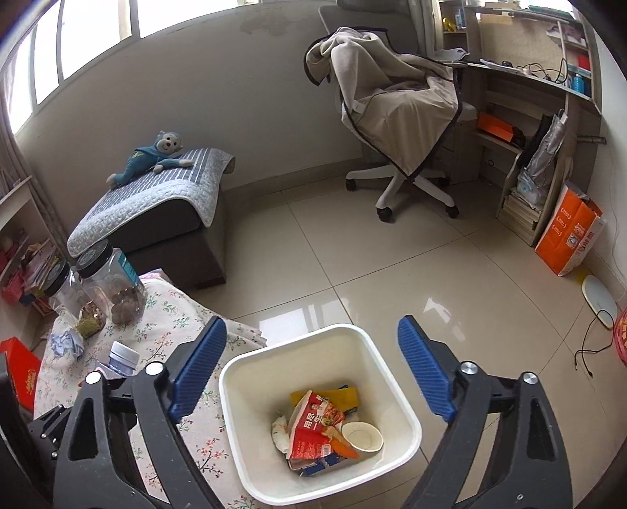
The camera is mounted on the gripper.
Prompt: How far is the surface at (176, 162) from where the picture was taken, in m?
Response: 0.676 meters

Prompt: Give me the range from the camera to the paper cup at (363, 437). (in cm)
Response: 36.4 centimeters

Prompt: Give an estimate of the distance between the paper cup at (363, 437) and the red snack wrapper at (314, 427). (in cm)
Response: 10.0 centimeters

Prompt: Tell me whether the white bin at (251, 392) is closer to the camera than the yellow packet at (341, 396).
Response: yes

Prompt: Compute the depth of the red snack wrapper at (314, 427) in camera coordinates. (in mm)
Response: 365 millimeters

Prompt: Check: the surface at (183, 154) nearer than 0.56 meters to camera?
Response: no

